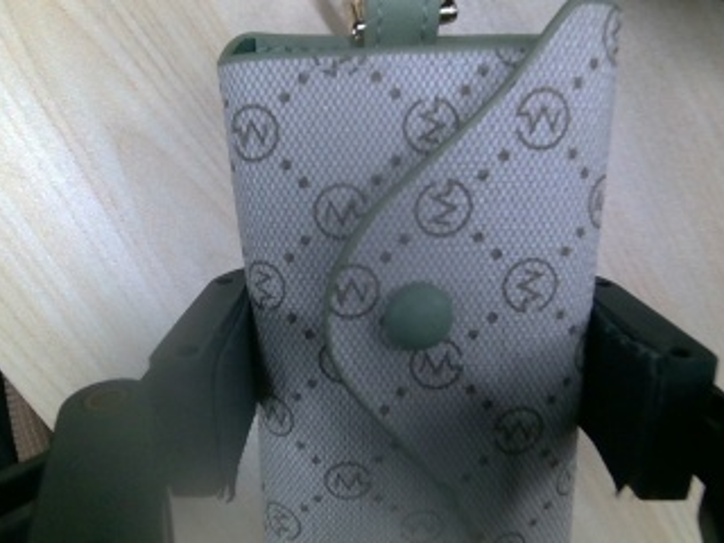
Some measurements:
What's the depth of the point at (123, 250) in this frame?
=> 0.130 meters
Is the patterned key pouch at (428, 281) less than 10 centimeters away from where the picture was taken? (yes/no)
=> yes
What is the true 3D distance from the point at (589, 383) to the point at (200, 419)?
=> 0.063 meters
